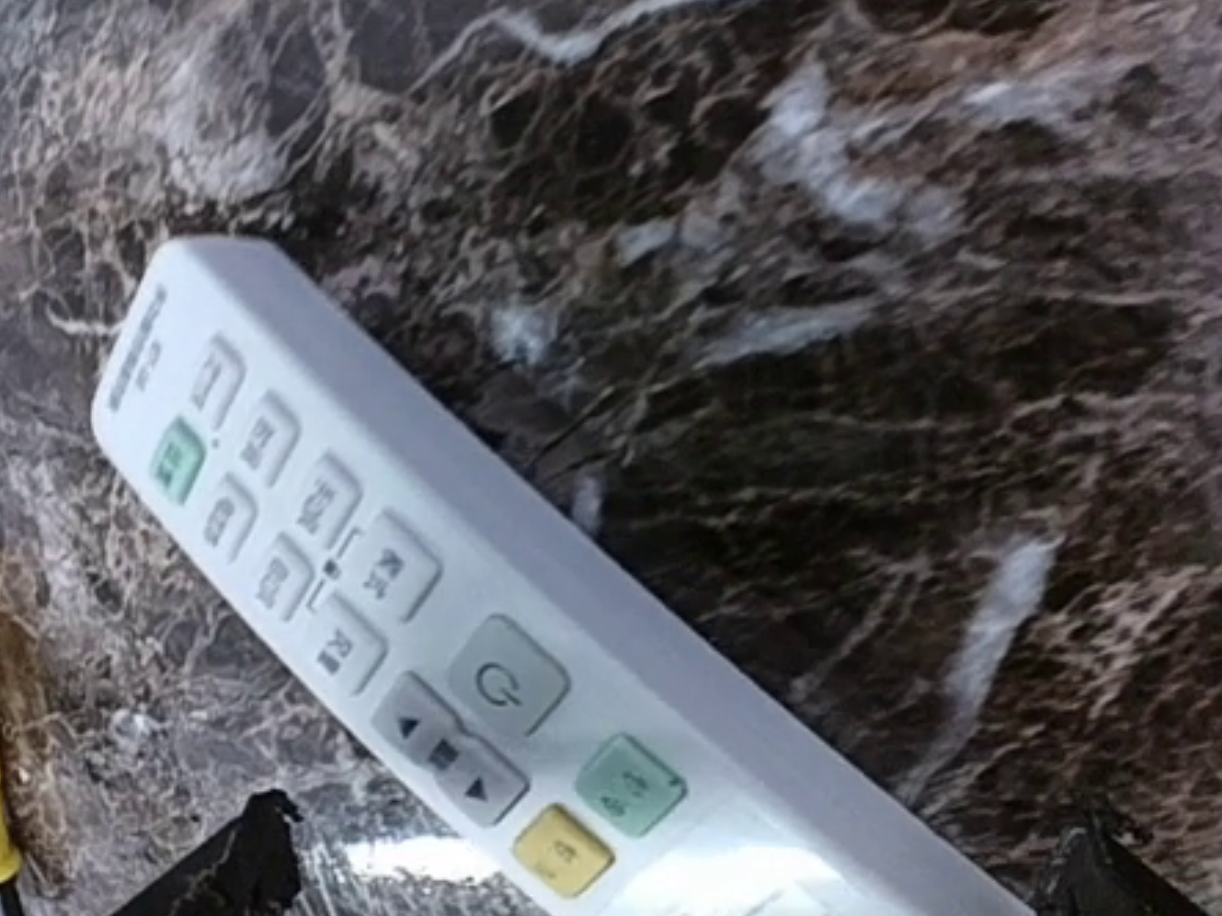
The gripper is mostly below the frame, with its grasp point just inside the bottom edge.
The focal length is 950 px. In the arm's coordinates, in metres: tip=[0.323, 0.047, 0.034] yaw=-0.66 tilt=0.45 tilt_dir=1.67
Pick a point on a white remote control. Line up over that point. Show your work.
White remote control: pixel (506, 669)
Going straight down, the gripper lands at: (663, 887)
Offset right in the picture ≈ -0.017 m
Offset up in the picture ≈ 0.024 m
Picture right, in the arm's axes = (cos(yaw), sin(yaw)) = (cos(-0.66), sin(-0.66)) = (0.790, -0.613)
Picture up, in the arm's axes = (-sin(yaw), cos(yaw)) = (0.613, 0.790)
Move = offset right × picture right + offset up × picture up = -0.017 × (0.790, -0.613) + 0.024 × (0.613, 0.790) = (0.001, 0.029) m
New position = tip + move = (0.323, 0.047) + (0.001, 0.029) = (0.324, 0.076) m
Distance to move = √(0.001² + 0.029²) = 0.029 m
Already lined up (within 0.02 m)? 0.029 ≥ 0.02, so no
